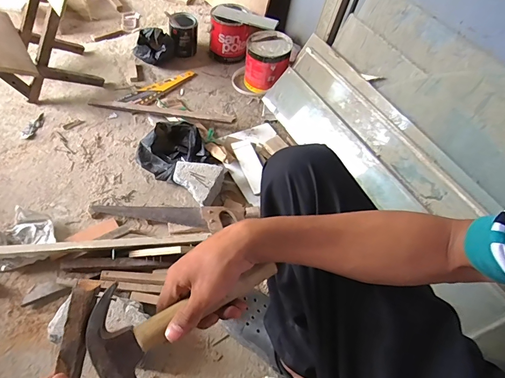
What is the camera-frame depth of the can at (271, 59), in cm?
122.9
